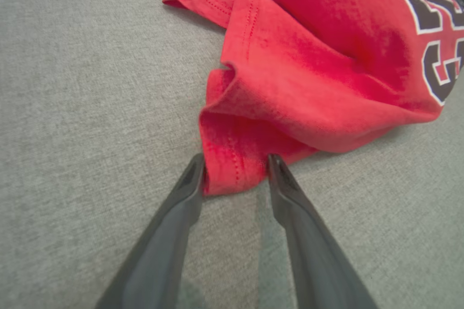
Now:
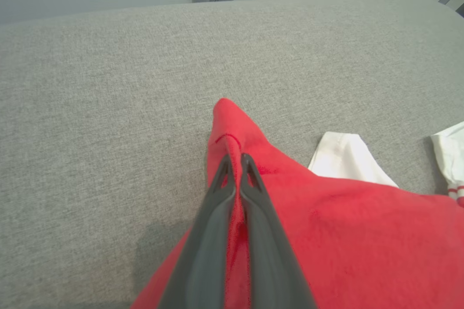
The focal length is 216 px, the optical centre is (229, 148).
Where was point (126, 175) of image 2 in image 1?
[55, 11]
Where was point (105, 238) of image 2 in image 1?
[26, 40]
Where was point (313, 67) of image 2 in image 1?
out of view
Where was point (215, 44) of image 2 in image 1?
out of view
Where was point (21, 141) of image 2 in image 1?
out of view
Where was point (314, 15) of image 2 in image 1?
out of view
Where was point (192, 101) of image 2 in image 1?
out of view
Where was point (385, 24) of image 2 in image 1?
out of view
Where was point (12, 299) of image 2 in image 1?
out of view
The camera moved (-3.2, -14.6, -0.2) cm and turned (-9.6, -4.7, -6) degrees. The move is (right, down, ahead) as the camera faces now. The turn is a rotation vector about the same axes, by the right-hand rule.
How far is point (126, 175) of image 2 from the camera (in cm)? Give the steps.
Same point in image 1: (55, 11)
Lens distortion: too large to triangulate
Estimated depth ~ 13.4 cm
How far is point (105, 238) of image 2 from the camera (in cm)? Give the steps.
Same point in image 1: (26, 40)
Lens distortion: too large to triangulate
Estimated depth ~ 11.8 cm
